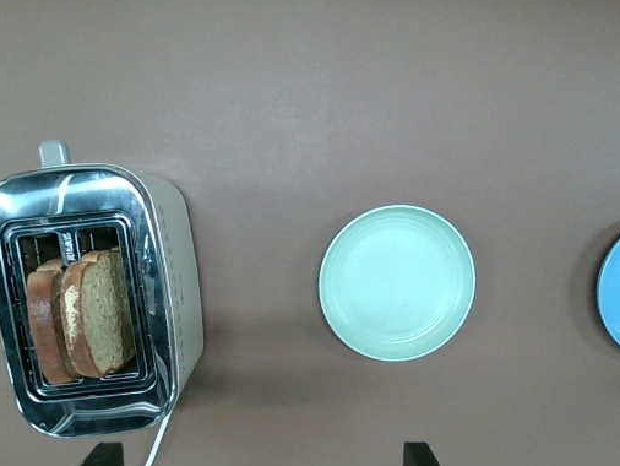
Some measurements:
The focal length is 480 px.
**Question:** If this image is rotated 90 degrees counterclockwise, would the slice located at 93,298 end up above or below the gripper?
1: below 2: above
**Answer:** 1

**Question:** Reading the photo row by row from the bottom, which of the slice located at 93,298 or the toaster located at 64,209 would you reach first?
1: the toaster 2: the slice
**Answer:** 2

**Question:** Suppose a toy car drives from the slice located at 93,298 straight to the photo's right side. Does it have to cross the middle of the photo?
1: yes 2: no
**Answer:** 1

